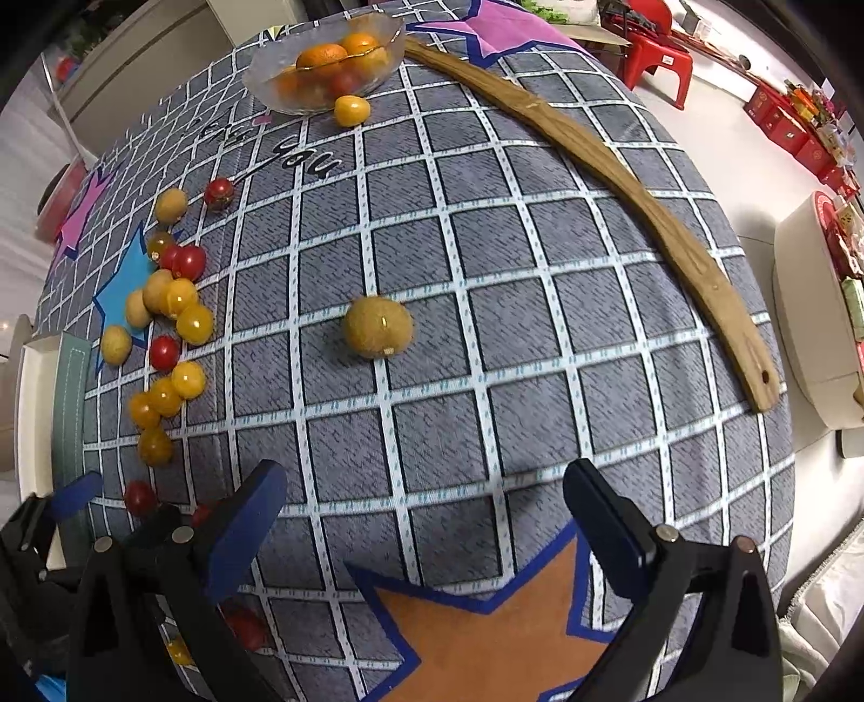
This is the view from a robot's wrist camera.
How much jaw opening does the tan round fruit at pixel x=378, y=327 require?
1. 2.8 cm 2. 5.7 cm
1. 2.8 cm
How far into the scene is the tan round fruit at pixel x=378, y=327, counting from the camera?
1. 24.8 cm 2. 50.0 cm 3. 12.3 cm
3. 12.3 cm
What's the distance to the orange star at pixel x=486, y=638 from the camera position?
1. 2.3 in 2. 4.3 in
2. 4.3 in
